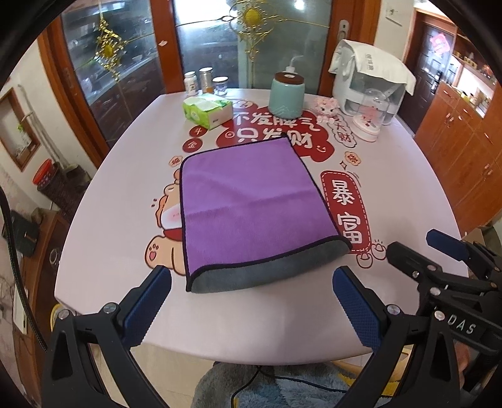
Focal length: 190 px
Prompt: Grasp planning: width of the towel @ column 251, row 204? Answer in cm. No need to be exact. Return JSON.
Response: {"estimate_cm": 30}

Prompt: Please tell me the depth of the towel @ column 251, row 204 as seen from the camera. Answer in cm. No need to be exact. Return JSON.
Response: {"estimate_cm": 38}

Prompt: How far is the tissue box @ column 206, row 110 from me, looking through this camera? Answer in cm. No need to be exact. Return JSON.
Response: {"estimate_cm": 47}

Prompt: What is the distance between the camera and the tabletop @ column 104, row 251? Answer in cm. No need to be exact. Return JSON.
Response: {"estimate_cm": 32}

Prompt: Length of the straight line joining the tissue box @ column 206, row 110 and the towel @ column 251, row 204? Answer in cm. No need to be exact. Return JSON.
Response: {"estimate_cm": 31}

